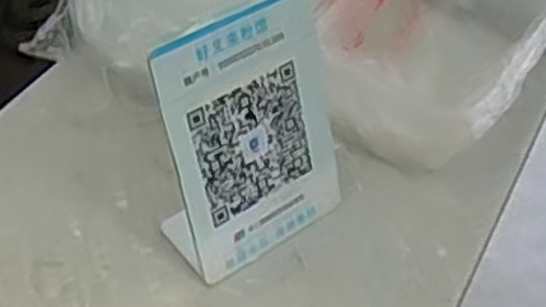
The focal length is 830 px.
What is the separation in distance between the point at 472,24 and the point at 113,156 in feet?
1.102

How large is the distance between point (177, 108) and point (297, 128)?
0.095m

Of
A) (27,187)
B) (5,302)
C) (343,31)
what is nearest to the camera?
(5,302)

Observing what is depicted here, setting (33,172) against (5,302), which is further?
(33,172)

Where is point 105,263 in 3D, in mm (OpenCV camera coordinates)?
(-106, 69, 527)

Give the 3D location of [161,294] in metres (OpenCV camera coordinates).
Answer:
(-0.069, 0.087, 0.514)

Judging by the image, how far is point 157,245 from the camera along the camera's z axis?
0.539m

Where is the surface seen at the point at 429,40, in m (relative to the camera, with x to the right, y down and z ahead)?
(0.134, -0.097, 0.710)

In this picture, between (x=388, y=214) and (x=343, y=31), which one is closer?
(x=388, y=214)

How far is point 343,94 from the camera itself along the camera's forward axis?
0.587 m

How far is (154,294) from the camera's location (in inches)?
20.27

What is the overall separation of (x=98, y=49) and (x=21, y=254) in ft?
0.496

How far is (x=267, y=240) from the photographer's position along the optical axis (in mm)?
540

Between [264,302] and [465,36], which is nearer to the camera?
[264,302]

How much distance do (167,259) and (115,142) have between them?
105 millimetres

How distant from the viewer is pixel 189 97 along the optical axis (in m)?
0.467

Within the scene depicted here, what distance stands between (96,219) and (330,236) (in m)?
0.155

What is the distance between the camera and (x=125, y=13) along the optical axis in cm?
58.6

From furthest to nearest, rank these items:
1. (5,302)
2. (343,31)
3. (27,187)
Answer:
(343,31) → (27,187) → (5,302)

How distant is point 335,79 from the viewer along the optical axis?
1.920 feet

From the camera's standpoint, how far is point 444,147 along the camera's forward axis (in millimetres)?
582

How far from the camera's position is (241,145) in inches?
19.77

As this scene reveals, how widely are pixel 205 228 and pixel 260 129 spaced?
6.9 cm
